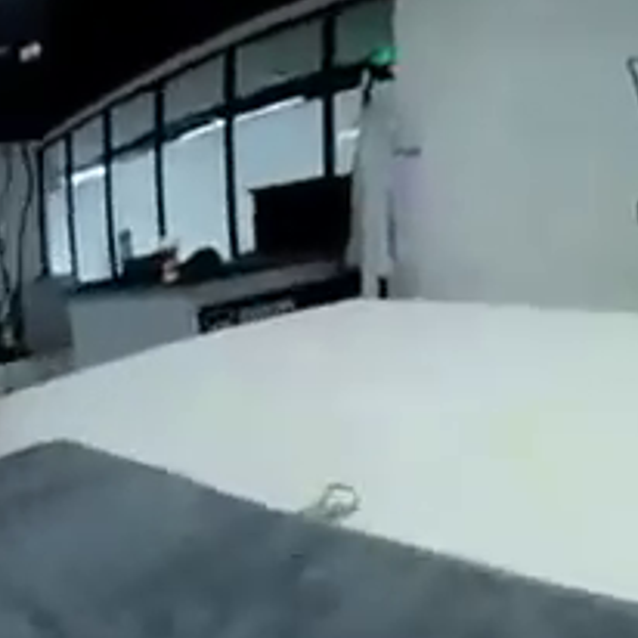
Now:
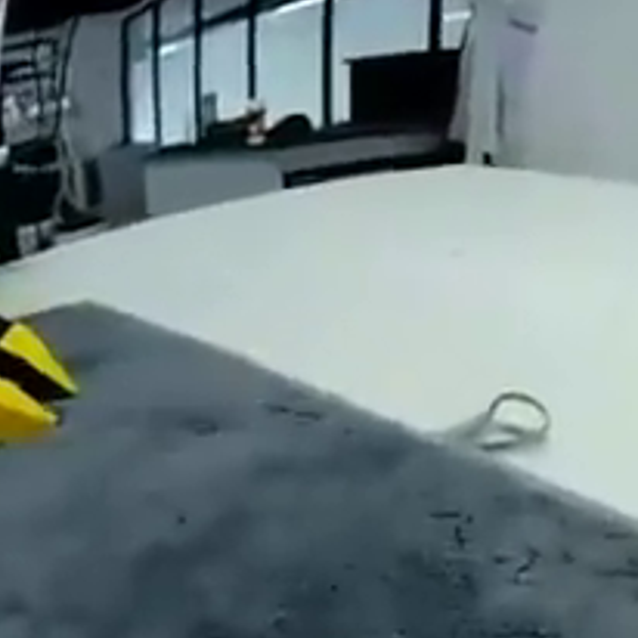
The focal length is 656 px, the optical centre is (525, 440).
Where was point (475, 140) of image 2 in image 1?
[370, 266]
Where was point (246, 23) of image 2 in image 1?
[153, 152]
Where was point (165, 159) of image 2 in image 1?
[86, 296]
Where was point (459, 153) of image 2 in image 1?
[356, 281]
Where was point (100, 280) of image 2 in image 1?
[68, 420]
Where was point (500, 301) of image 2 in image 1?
[356, 423]
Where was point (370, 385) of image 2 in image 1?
[268, 483]
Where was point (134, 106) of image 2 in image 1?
[51, 237]
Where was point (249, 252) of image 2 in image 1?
[179, 395]
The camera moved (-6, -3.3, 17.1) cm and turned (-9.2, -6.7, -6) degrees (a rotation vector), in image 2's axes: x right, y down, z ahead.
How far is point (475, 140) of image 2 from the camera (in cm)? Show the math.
Same point in image 1: (370, 266)
Lens distortion: too large to triangulate
Depth by eye: about 243.4 cm
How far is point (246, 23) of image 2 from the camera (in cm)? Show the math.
Same point in image 1: (153, 152)
Lens distortion: too large to triangulate
Depth by eye: about 417.4 cm
